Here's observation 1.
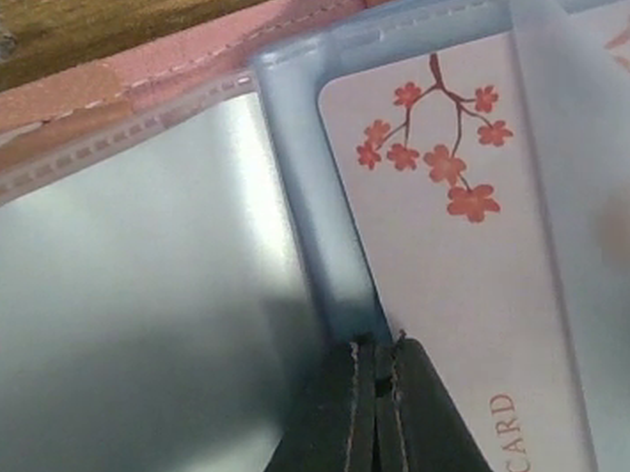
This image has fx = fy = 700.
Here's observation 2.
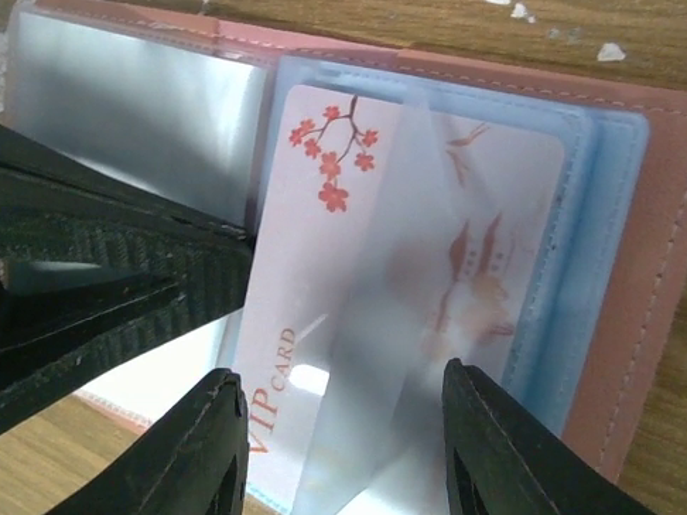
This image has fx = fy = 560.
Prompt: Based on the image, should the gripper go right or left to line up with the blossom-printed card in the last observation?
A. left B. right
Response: B

